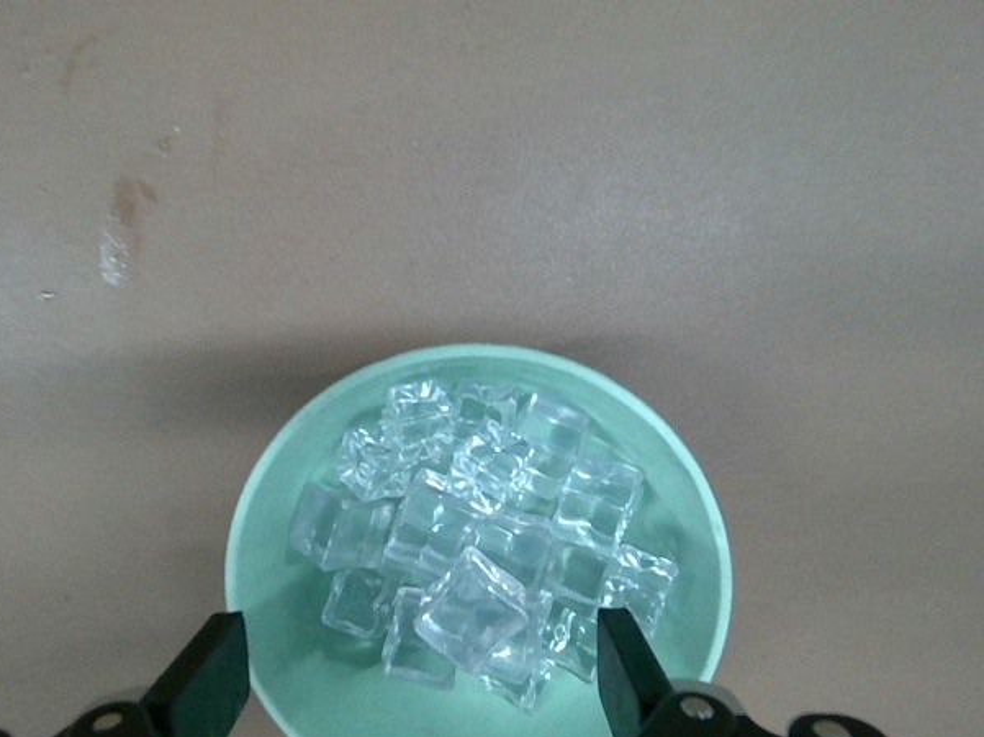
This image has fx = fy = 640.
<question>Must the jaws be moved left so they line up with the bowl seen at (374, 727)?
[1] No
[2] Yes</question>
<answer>2</answer>
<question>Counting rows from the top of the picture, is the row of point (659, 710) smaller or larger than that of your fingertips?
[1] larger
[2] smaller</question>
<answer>1</answer>
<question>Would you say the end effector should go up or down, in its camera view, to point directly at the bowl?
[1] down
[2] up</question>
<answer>1</answer>
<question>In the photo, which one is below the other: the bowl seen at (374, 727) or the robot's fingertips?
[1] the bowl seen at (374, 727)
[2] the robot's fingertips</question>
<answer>1</answer>
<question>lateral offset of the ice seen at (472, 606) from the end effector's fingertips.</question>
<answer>14 millimeters right</answer>
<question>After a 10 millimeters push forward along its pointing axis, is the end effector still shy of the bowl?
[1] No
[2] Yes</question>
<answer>2</answer>
